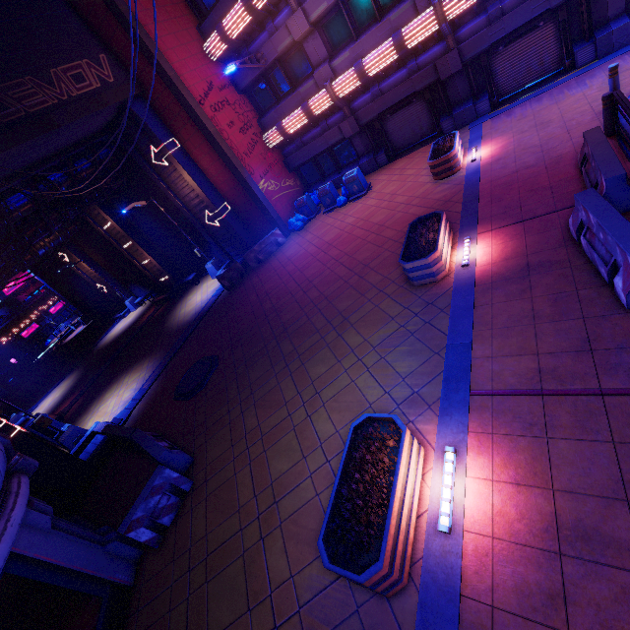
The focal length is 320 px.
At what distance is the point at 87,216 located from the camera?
22.0 metres

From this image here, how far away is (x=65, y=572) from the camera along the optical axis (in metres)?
6.05

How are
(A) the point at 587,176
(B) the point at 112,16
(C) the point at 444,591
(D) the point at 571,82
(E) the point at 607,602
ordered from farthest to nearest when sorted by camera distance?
(B) the point at 112,16
(D) the point at 571,82
(A) the point at 587,176
(C) the point at 444,591
(E) the point at 607,602

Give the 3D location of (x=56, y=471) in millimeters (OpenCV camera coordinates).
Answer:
(-8620, 5205, 10508)

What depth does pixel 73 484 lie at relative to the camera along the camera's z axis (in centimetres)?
1079

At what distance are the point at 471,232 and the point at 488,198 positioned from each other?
5.53 feet

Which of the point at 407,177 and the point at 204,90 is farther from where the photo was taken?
the point at 204,90

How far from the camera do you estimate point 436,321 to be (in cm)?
722

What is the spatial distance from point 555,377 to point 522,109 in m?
12.6

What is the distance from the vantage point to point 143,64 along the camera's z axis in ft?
45.6

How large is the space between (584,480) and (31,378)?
156 feet

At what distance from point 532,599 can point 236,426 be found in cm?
686

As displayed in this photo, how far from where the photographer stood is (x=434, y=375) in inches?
246

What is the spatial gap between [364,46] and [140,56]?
9809mm

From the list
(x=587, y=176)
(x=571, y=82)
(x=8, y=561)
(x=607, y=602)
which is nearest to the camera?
(x=607, y=602)

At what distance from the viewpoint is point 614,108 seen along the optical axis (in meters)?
7.68

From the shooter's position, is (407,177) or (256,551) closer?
(256,551)

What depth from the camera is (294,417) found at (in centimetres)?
762

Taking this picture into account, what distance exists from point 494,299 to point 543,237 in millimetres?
2033

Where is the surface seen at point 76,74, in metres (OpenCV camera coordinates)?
(-9.64, -9.72, 12.73)

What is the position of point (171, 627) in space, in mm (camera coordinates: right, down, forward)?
(-2579, 5628, 5672)

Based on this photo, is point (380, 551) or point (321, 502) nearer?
point (380, 551)

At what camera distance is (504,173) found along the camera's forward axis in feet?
32.7
